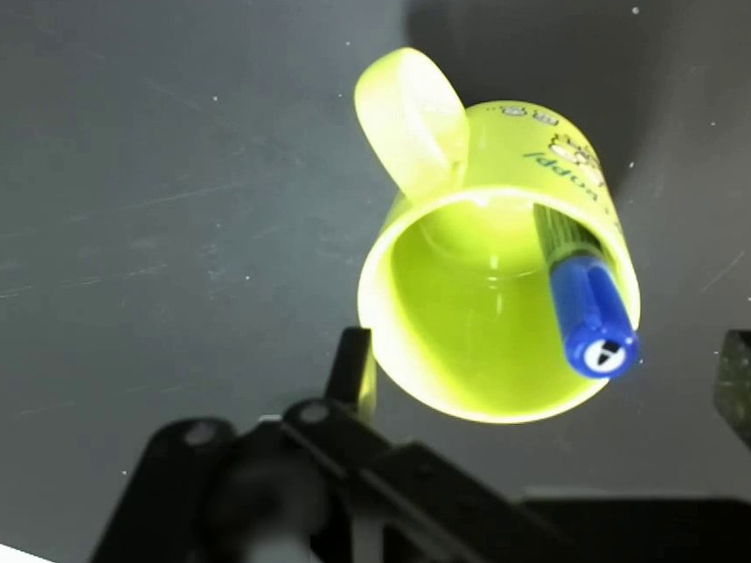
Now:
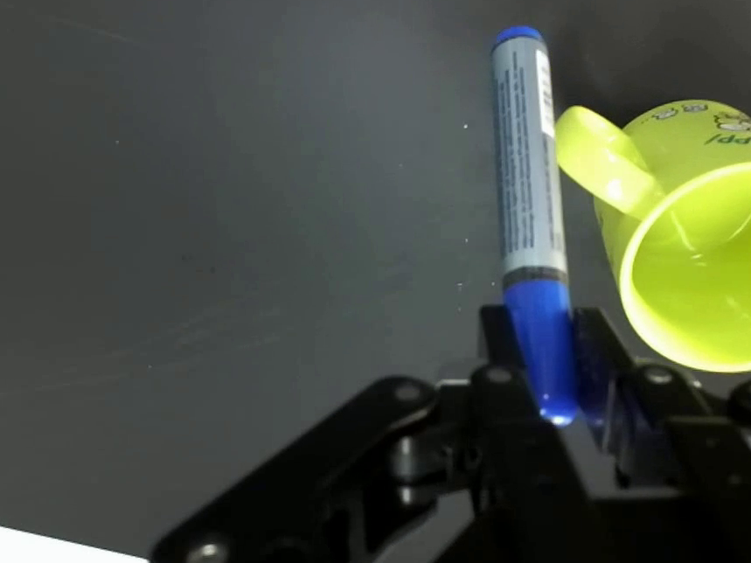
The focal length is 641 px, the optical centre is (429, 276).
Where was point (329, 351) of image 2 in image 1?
[71, 319]
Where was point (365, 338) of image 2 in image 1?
[110, 313]
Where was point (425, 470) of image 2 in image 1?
on the gripper
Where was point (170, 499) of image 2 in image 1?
out of view
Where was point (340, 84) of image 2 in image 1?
[70, 21]
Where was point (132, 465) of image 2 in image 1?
out of view
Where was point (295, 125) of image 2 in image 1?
[21, 59]
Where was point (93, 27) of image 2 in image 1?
out of view
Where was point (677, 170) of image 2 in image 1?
moved
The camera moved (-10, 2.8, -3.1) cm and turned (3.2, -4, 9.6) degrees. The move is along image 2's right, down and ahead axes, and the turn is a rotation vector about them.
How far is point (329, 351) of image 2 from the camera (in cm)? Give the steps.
In image 1: (71, 319)
Lens distortion: small
Corrected for the turn = (71, 319) rotated by (-3.2, 4, -9.6) degrees = (140, 407)
Parallax in x = 140 − 329 = -189 px
Pixels from centre = 140 − 429 = -289 px
Depth = (focal length × move right − pixels from centre × move ahead) ÷ parallax = (641 × (-10) − (-289) × (-3.1)) ÷ (-189) = (-6410 − 895.9) ÷ (-189) = -7305.9 ÷ (-189) = 38.7 cm
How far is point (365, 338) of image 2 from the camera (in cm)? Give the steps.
In image 1: (110, 313)
Lens distortion: small
Corrected for the turn = (110, 313) rotated by (-3.2, 4, -9.6) degrees = (175, 395)
Parallax in x = 175 − 365 = -190 px
Pixels from centre = 175 − 429 = -254 px
Depth = (focal length × move right − pixels from centre × move ahead) ÷ parallax = (641 × (-10) − (-254) × (-3.1)) ÷ (-190) = (-6410 − 787.4) ÷ (-190) = -7197.4 ÷ (-190) = 37.9 cm
